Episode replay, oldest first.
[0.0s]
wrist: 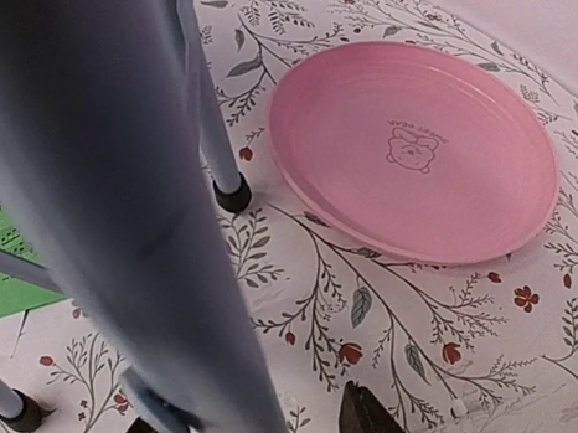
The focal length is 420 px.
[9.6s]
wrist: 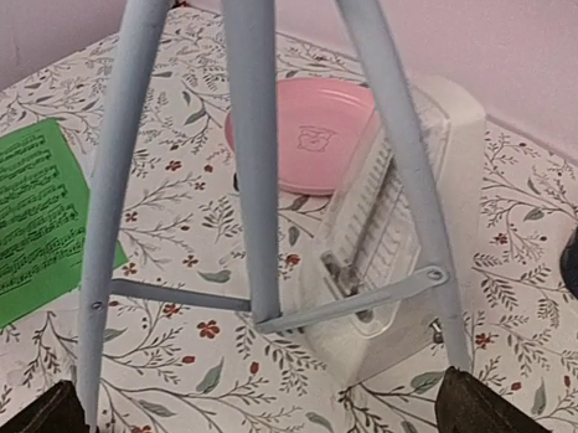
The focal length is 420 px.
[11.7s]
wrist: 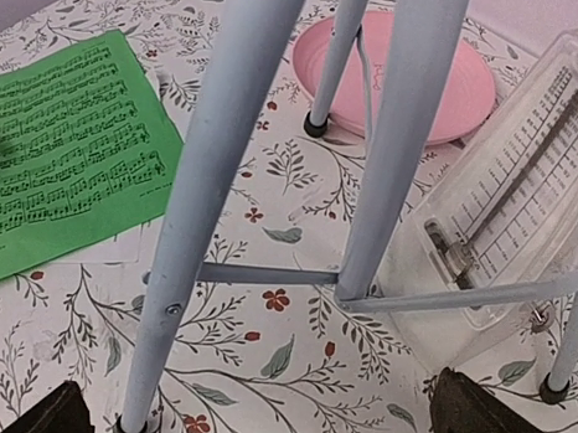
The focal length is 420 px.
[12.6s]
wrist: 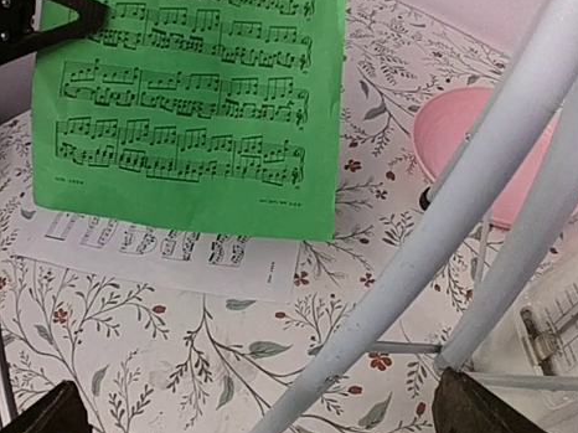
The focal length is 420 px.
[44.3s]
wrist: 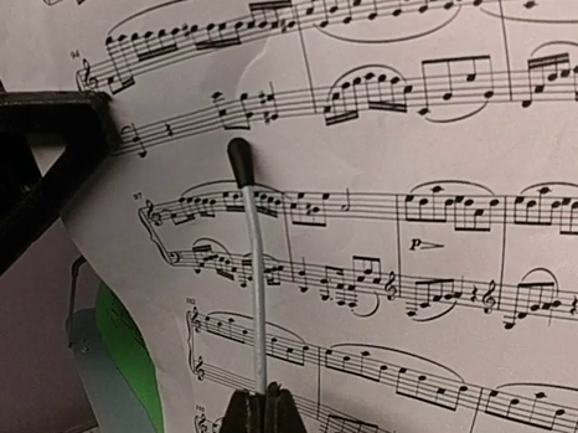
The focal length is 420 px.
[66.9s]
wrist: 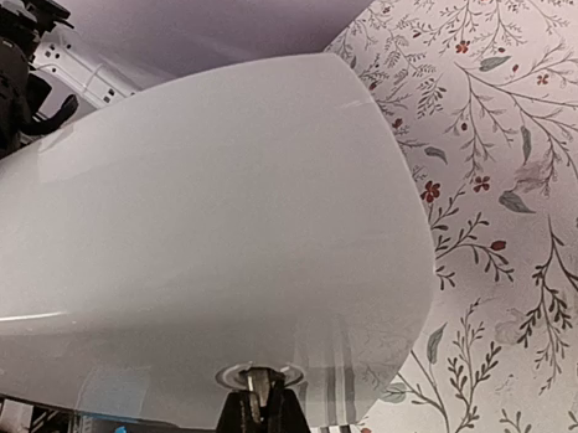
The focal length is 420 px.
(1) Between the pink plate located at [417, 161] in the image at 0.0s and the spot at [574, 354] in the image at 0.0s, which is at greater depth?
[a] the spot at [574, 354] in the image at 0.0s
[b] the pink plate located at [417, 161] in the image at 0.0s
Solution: b
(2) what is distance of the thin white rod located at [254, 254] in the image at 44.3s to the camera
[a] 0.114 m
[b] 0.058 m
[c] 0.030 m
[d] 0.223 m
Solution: a
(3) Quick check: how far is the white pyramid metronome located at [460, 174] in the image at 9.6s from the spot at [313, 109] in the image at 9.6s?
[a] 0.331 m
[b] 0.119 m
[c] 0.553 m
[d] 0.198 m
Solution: a
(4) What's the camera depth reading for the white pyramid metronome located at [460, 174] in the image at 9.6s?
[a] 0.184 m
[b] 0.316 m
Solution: a
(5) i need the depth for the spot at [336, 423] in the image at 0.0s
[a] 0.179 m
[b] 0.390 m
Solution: a
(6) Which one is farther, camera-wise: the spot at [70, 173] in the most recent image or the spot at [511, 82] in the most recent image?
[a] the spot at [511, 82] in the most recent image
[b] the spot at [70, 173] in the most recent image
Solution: a
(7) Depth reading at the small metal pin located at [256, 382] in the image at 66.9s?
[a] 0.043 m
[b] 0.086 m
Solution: b
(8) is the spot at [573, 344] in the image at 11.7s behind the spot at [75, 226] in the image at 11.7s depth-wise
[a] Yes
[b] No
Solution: b
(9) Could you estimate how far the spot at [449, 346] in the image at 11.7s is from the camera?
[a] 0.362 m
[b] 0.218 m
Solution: b
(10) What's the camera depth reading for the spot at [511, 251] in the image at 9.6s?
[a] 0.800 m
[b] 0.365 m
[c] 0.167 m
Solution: b
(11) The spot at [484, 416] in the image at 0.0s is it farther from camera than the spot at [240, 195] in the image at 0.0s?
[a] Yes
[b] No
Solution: b
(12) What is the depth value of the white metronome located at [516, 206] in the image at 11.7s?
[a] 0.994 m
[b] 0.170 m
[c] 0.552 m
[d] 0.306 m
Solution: b
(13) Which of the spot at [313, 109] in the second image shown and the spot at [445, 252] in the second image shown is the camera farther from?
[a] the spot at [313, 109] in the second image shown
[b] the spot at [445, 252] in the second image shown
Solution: a
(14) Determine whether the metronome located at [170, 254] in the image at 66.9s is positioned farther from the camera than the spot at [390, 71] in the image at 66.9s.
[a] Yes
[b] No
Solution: b
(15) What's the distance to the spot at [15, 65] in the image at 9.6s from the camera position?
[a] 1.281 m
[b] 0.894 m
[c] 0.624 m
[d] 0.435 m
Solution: c
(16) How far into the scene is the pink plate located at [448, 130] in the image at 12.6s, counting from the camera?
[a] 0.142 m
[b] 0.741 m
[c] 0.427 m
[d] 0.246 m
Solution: c
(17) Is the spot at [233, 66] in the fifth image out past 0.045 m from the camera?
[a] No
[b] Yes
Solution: b
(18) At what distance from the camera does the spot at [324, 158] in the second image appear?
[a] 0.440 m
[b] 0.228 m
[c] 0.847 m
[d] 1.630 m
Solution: a
